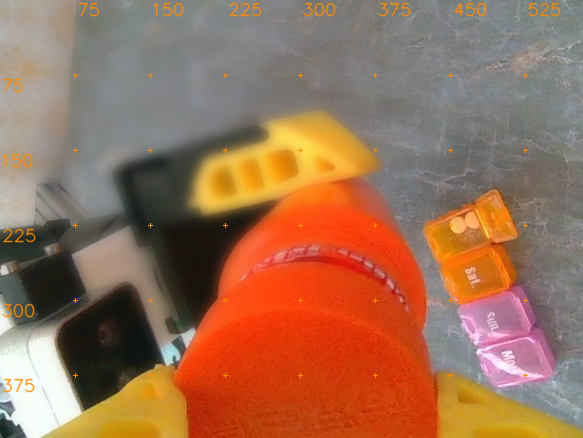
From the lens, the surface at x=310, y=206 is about 12.2 cm away.
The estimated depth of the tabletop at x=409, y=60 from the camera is 30.9 cm.
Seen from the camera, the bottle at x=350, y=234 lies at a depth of 10.9 cm.
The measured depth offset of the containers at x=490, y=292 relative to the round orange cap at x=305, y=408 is 19.4 cm.
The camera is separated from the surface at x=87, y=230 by 25.4 cm.
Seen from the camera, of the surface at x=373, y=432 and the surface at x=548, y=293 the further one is the surface at x=548, y=293.
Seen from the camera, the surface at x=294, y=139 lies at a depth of 14.9 cm.
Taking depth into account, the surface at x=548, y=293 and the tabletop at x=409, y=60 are 17.8 cm apart.
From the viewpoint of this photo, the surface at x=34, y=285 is 13.8 cm away.
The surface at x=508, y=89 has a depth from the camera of 26.9 cm.
